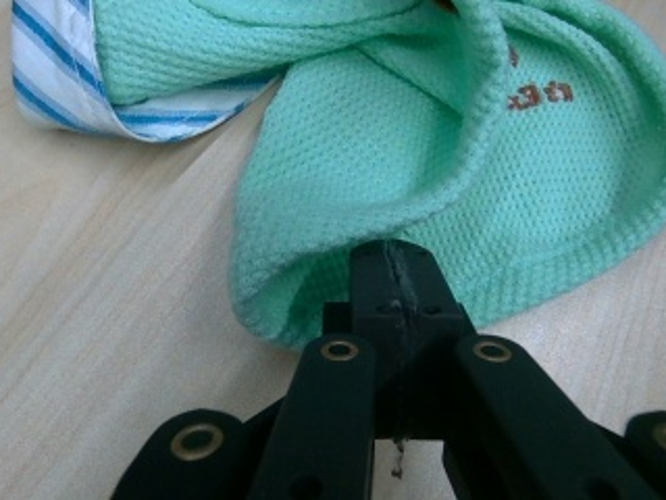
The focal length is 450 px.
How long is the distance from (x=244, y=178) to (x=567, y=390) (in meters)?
0.095

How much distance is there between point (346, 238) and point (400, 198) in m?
0.026

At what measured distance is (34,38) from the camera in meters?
0.111

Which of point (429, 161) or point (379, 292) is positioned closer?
point (379, 292)

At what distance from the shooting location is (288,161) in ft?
0.350

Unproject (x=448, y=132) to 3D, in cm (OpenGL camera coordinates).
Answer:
(3.1, 3.1, -12.0)

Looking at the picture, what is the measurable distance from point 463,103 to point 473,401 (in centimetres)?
8.4

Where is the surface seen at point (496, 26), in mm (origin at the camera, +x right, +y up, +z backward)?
(37, 51, -101)

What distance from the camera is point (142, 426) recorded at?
0.339 ft

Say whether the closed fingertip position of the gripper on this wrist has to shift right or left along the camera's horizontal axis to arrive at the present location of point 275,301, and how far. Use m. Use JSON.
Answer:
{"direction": "left", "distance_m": 0.025}

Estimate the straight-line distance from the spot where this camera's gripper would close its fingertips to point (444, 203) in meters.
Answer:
0.025

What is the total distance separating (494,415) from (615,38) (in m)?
0.132

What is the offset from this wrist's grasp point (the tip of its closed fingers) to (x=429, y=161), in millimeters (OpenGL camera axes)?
(12, 30, -2)

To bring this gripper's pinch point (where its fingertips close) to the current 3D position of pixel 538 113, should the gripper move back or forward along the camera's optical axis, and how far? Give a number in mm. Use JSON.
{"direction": "forward", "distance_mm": 21}

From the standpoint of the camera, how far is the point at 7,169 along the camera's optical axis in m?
0.123

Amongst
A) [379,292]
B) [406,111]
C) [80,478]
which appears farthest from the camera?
[406,111]

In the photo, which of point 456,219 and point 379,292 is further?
point 456,219

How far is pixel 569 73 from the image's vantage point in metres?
0.140

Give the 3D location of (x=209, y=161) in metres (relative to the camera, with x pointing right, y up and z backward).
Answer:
(-0.034, 0.025, -0.126)

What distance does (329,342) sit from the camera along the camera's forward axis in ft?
0.221

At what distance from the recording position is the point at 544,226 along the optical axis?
4.79 inches

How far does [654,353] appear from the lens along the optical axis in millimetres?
114

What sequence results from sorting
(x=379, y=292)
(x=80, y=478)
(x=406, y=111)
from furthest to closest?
(x=406, y=111) → (x=80, y=478) → (x=379, y=292)

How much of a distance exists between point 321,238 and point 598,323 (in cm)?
8.1

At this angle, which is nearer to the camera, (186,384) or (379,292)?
(379,292)

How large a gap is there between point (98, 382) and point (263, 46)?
94 mm

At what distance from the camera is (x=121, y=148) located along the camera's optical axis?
12.6 cm
